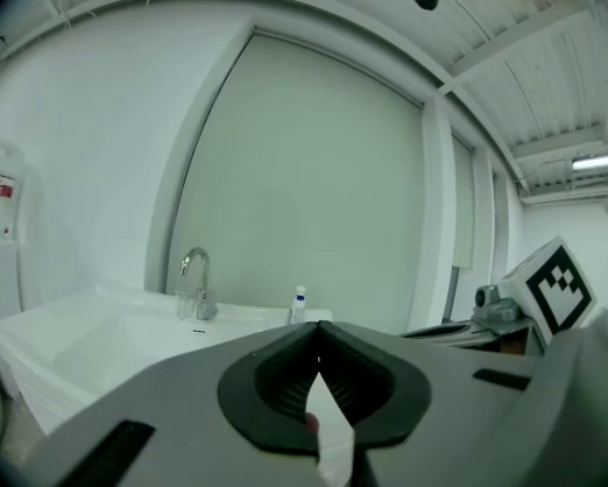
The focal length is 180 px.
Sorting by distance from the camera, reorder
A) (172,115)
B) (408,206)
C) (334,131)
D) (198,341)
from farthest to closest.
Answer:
(408,206), (334,131), (172,115), (198,341)

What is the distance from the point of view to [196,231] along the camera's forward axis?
2.436 feet

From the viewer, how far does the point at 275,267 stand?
2.774ft

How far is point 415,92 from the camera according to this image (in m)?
1.080

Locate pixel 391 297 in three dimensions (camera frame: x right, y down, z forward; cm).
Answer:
(58.4, 36.7, 106.2)

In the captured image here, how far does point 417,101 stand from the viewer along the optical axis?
3.780ft

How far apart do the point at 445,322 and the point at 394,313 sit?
43.48 inches

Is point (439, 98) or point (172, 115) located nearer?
point (172, 115)

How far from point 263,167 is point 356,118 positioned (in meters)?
0.723

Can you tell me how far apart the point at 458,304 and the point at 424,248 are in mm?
1122

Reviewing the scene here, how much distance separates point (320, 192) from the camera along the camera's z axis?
90.8 cm

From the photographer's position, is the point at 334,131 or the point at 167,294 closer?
the point at 167,294

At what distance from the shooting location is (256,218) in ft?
2.688

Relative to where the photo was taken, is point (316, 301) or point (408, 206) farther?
point (408, 206)

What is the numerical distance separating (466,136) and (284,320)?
100.34 inches

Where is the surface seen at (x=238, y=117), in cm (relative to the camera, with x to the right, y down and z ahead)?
(-35.6, -66.1, 78.0)

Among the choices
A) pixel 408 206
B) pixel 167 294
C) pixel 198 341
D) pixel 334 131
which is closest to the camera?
pixel 198 341

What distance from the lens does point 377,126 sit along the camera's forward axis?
3.371 feet

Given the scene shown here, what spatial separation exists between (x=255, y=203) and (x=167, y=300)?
554 mm

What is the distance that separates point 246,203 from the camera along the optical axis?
80.4 centimetres

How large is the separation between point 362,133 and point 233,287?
118.2 centimetres

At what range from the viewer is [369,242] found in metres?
1.001

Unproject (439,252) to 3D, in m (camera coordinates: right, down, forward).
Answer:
(0.922, 0.063, 0.999)
